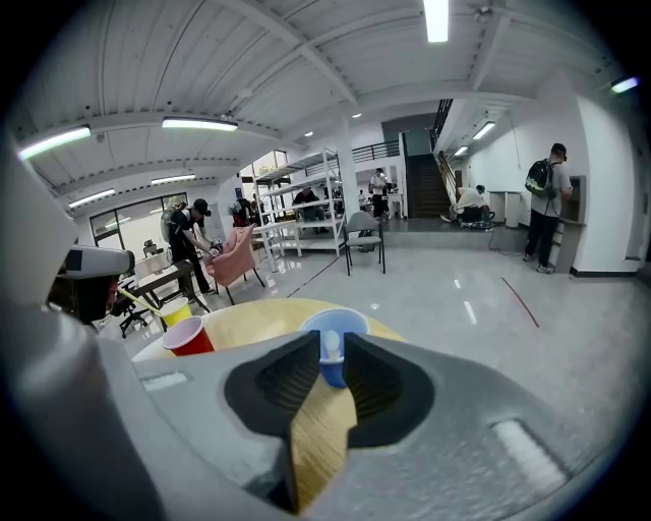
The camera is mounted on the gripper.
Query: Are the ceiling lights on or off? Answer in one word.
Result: On
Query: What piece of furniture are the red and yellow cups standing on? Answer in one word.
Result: Table
Query: Which is the closer of the two, the blue plastic cup @ <352, 322> or point <274, 175>? Reply in plain English.
Result: The closer one is the blue plastic cup @ <352, 322>.
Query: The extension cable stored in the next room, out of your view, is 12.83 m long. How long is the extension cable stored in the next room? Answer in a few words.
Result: 12.83 m
Query: Who's closer to the camera, point <247, 236> or point <348, 147>? Reply in plain English.
Result: Point <247, 236> is closest.
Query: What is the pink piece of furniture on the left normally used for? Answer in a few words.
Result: Sitting on
